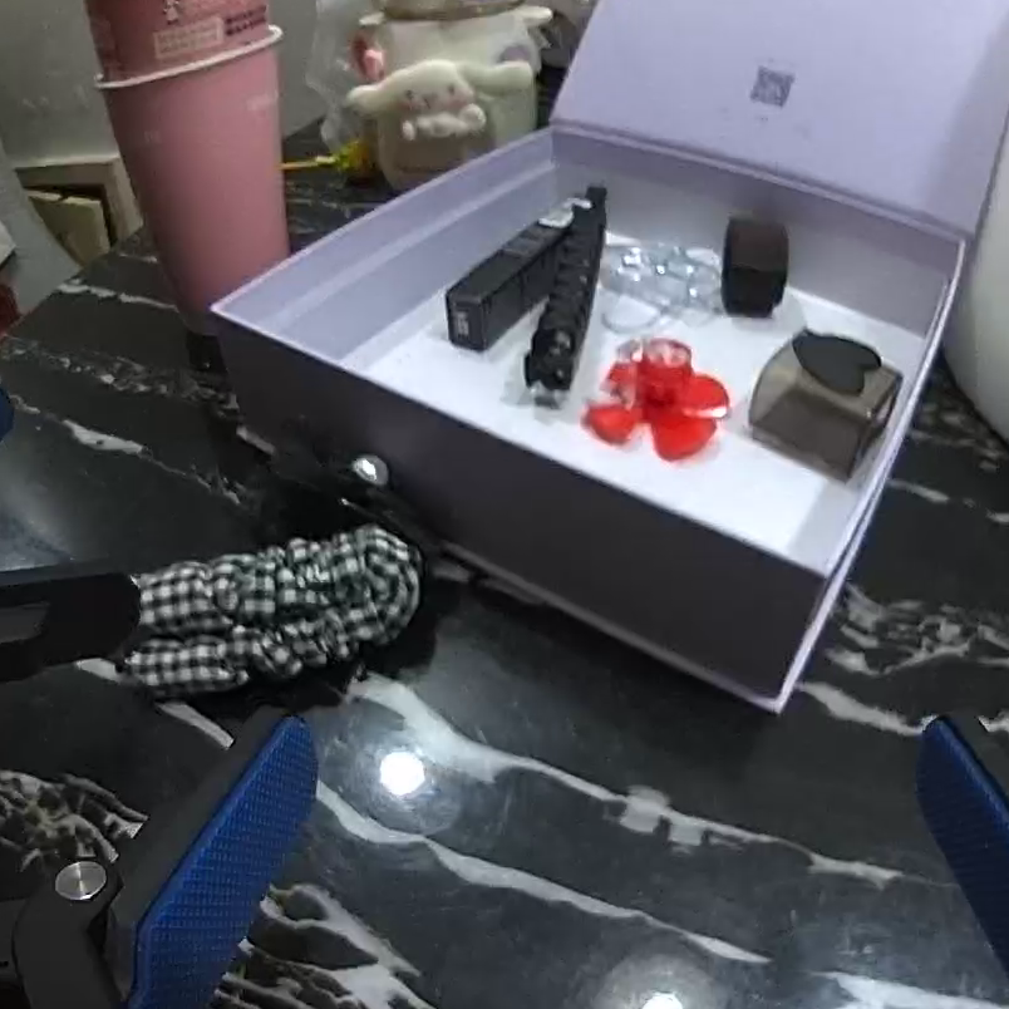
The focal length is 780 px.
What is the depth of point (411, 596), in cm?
21.0
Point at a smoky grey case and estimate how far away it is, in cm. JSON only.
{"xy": [822, 389], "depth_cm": 26.1}
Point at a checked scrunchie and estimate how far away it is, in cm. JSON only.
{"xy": [282, 596], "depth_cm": 19.2}
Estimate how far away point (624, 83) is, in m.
0.361
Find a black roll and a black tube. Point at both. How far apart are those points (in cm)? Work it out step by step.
Black roll: pixel (756, 267), depth ≈ 32.3 cm
Black tube: pixel (496, 289), depth ≈ 30.8 cm
Gap in the image plane ≈ 11.1 cm
Depth gap = 32.3 - 30.8 = 1.5 cm
Total distance = √(gap in the image plane² + depth gap²) = √(11.1² + 1.5²) = 11.2 cm
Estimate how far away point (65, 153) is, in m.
0.816
